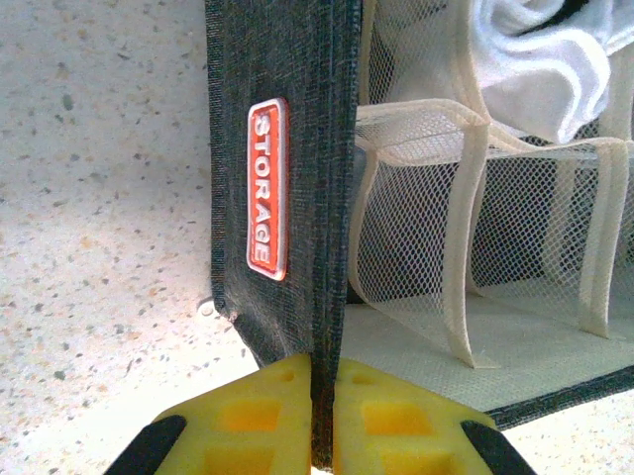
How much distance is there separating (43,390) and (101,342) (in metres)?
0.03

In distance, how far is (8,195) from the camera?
0.14 m

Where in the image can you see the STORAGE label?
[268,189]

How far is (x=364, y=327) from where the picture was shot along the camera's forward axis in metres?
0.16

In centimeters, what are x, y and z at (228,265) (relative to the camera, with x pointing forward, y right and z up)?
(15.6, -3.6, -1.2)

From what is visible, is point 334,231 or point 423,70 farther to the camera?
point 423,70

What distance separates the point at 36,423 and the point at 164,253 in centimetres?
8.2

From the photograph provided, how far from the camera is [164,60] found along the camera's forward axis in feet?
0.50

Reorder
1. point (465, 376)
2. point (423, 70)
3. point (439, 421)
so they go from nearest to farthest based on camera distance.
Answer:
point (439, 421) → point (465, 376) → point (423, 70)

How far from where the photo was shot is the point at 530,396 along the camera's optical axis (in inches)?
4.59

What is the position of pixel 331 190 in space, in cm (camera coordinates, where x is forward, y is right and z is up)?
(8.1, 0.3, 1.0)

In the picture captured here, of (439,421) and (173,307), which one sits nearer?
(439,421)

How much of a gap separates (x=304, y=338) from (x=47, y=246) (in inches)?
4.45

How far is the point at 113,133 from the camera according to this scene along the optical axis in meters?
0.15

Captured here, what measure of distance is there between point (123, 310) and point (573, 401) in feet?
0.54

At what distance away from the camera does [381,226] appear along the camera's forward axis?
0.18 m

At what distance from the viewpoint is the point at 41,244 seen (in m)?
0.14

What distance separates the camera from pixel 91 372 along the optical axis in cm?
15.5
